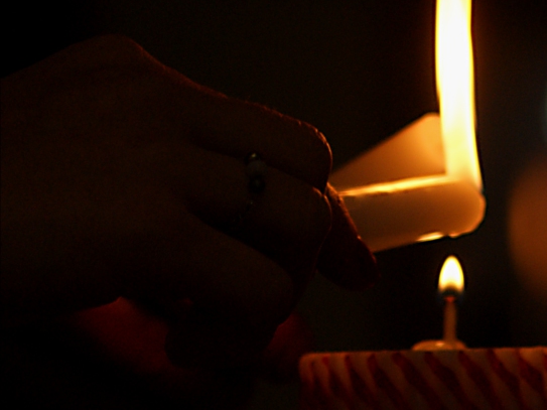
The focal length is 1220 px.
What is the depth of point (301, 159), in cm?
31.7
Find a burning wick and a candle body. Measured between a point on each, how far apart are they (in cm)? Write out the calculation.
Burning wick: at (450, 306), depth ≈ 33.1 cm
Candle body: at (407, 190), depth ≈ 32.5 cm
Gap across the image ≈ 3.4 cm
Depth gap = 33.1 - 32.5 = 0.6 cm
Straight-line distance = sqrt(gap across the image^2 + depth gap^2) = sqrt(3.4^2 + 0.6^2) = 3.5 cm
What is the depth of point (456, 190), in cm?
32.8
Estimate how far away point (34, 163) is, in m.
0.30
